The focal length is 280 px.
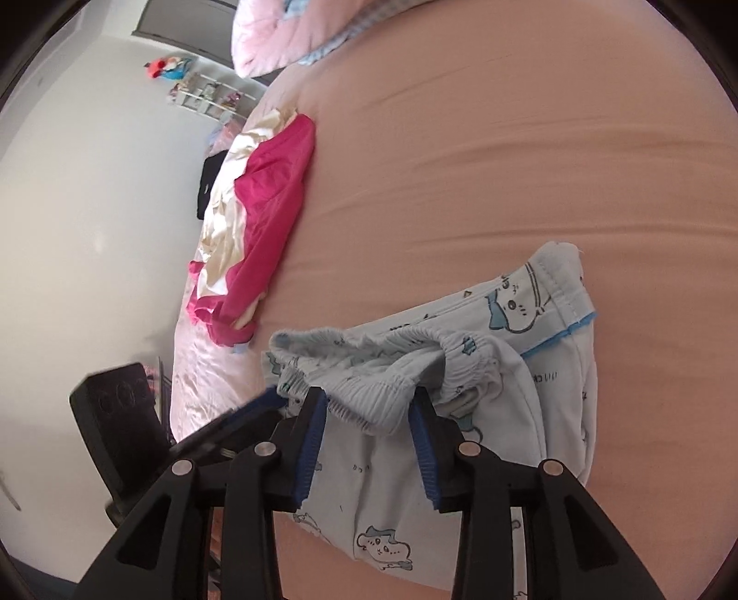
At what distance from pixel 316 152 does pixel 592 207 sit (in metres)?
0.336

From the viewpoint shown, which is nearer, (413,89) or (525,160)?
(525,160)

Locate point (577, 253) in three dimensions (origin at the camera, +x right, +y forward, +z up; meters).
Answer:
(0.088, 0.094, 0.029)

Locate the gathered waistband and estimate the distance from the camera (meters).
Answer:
(369,360), 0.127 meters

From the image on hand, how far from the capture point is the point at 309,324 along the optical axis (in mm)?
250

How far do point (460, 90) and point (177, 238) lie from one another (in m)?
2.110

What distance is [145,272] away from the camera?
1.488 metres

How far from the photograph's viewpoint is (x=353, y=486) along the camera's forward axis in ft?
0.500

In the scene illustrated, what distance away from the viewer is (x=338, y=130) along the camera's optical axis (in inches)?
11.90

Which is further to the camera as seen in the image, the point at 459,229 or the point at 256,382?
the point at 256,382

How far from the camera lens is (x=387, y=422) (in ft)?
0.340

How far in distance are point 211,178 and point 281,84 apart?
1234mm

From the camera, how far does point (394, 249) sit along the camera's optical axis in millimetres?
197

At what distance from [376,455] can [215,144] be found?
225.2 cm

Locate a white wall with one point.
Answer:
(92, 208)

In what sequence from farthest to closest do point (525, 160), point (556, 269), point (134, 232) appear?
point (134, 232)
point (525, 160)
point (556, 269)

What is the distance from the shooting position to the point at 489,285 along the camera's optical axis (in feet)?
0.423

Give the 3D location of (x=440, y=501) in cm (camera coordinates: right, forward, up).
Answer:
(1.9, 6.1, -4.6)

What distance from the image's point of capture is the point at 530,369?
104 mm
